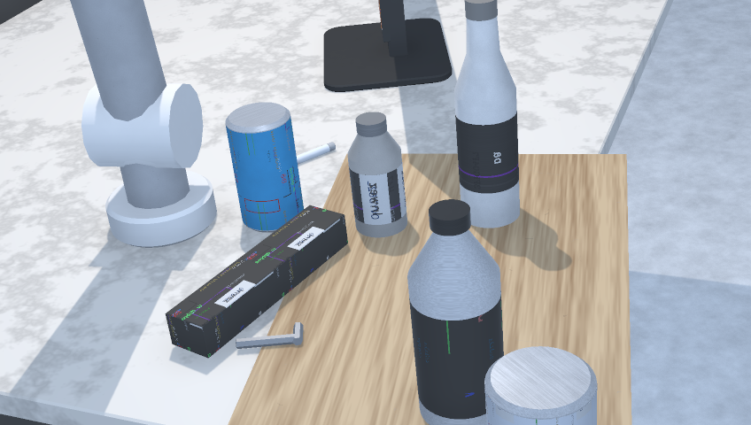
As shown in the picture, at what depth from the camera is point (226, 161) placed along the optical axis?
130.6 centimetres

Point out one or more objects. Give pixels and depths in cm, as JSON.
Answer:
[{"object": "bottle", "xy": [454, 318], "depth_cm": 80.3}, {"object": "box", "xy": [256, 281], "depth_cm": 100.7}]

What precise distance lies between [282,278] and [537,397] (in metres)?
0.374

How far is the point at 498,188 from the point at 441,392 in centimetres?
30.8

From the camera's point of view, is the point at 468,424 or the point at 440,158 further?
the point at 440,158

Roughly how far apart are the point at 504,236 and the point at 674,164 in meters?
1.905

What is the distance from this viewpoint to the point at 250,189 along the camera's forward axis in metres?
1.128

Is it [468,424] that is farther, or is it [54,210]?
[54,210]

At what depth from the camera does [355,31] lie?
160.8cm

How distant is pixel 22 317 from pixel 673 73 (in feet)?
8.772

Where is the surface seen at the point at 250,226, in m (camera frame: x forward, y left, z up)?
(1.156, 0.130, -0.014)

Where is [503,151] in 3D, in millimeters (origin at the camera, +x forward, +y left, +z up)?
(1077, -124, 59)

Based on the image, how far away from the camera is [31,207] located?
1251 mm

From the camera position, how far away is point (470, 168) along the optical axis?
1.090 meters

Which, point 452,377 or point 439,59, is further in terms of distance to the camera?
point 439,59

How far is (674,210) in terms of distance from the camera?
105.81 inches

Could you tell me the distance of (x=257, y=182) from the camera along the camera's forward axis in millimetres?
1121

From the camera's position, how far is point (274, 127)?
109.7cm
